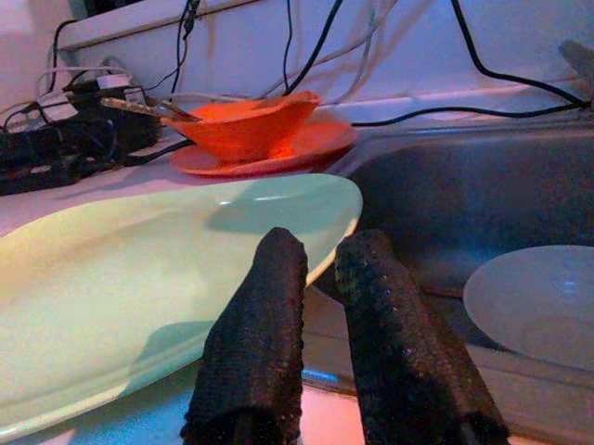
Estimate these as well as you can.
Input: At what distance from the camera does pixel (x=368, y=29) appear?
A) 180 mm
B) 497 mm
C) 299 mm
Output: B) 497 mm
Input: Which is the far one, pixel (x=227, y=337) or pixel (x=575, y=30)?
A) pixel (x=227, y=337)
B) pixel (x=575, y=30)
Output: B) pixel (x=575, y=30)
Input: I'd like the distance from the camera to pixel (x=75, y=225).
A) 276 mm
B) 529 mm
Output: A) 276 mm
